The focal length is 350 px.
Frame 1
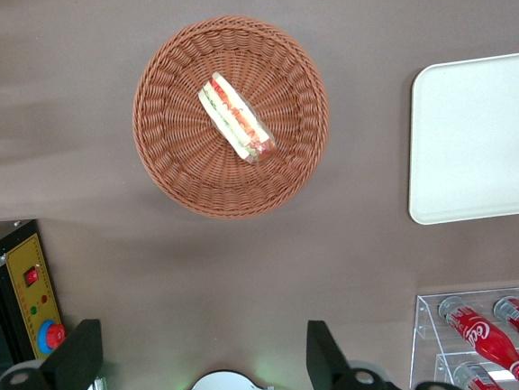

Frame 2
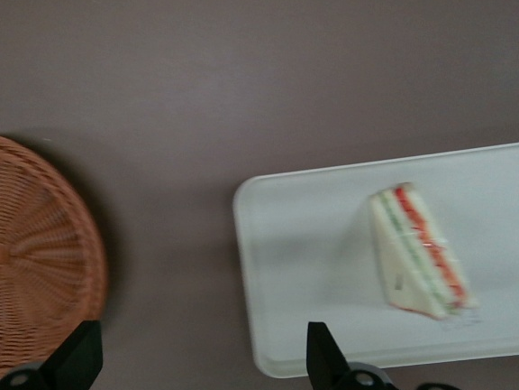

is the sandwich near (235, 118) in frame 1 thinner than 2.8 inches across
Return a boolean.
True
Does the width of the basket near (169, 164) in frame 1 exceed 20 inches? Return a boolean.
False
